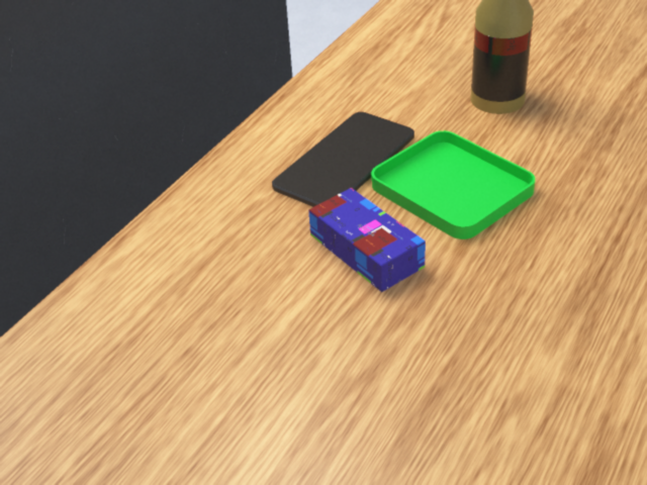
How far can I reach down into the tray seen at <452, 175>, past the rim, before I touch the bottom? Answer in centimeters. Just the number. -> 1.3
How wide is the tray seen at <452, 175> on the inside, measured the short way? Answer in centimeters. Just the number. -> 10.6
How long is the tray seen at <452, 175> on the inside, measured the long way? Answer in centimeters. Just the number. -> 12.1
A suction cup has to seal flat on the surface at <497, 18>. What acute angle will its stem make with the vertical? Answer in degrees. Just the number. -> 62
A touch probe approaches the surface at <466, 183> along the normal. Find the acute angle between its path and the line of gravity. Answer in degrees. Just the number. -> 0
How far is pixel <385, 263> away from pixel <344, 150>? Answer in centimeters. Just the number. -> 20.3
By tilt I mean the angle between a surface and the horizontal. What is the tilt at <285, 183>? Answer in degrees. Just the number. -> 2
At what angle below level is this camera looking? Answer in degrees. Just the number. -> 40
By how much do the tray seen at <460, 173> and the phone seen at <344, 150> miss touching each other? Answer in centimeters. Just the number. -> 0.4
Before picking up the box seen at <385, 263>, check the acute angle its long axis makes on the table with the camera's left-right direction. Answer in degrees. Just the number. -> 52
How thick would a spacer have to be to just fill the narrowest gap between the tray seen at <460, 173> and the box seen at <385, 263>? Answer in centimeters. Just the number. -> 3.9
